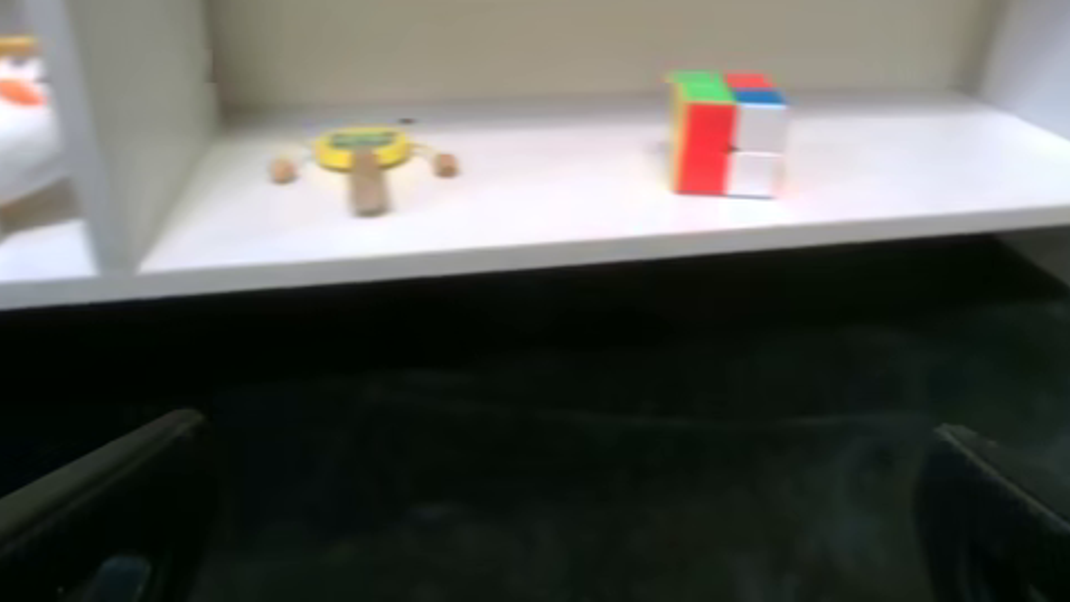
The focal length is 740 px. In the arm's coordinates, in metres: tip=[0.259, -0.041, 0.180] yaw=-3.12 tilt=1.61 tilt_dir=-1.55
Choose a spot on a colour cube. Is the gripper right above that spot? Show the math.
Colour cube: pixel (728, 133)
Spot straight below the gripper: below the picture
Offset right in the picture ≈ 0.075 m
Offset up in the picture ≈ 0.263 m
Picture right, in the arm's axes = (cos(yaw), sin(yaw)) = (cos(-3.12), sin(-3.12)) = (-1.000, -0.022)
Picture up, in the arm's axes = (-sin(yaw), cos(yaw)) = (0.022, -1.000)
Move = offset right * picture right + offset up * picture up = 0.075 * (-1.000, -0.022) + 0.263 * (0.022, -1.000) = (-0.069, -0.265) m
Goal = tip + move = (0.259, -0.041) + (-0.069, -0.265) = (0.190, -0.306) m
Distance to move = sqrt((-0.069)^2 + (-0.265)^2) = 0.274 m
Lined up (within 0.02 m)? 0.274 >= 0.02, so no
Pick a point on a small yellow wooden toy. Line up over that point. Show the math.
Small yellow wooden toy: pixel (363, 160)
Spot straight below the gripper: below the picture
Offset right in the picture ≈ -0.106 m
Offset up in the picture ≈ 0.265 m
Picture right, in the arm's axes = (cos(yaw), sin(yaw)) = (cos(-3.12), sin(-3.12)) = (-1.000, -0.022)
Picture up, in the arm's axes = (-sin(yaw), cos(yaw)) = (0.022, -1.000)
Move = offset right * picture right + offset up * picture up = -0.106 * (-1.000, -0.022) + 0.265 * (0.022, -1.000) = (0.112, -0.263) m
Goal = tip + move = (0.259, -0.041) + (0.112, -0.263) = (0.371, -0.304) m
Distance to move = sqrt(0.112^2 + (-0.263)^2) = 0.286 m
Already lined up (within 0.02 m)? 0.286 >= 0.02, so no
